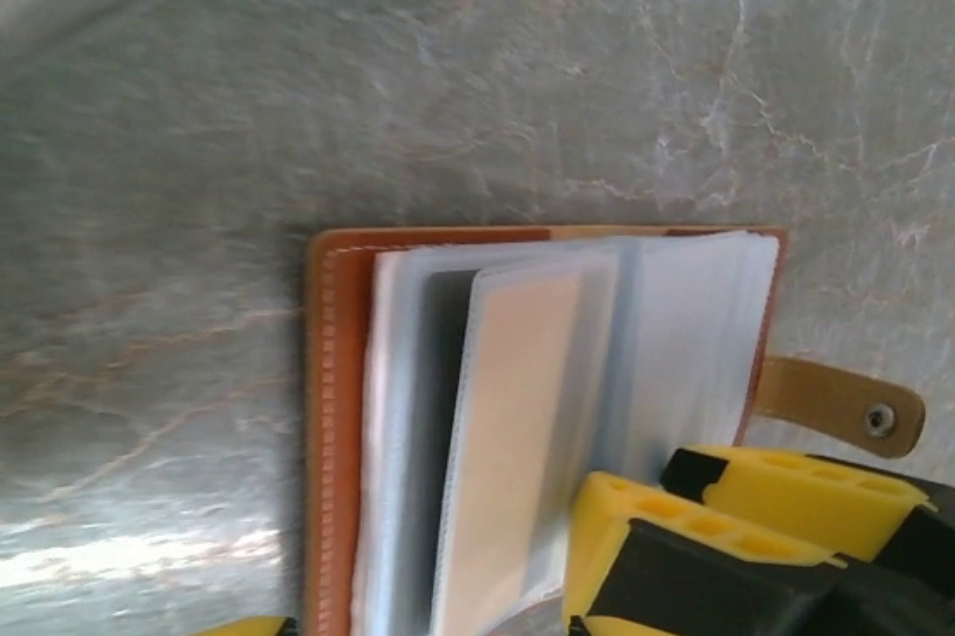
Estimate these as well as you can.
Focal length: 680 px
[request] Compared to 4.4cm, is the snap strap at [841, 408] wider?
[reply] no
[request] Which of the two, the tan card at [522, 437] or the snap strap at [841, 408], is further from the camera?
[reply] snap strap
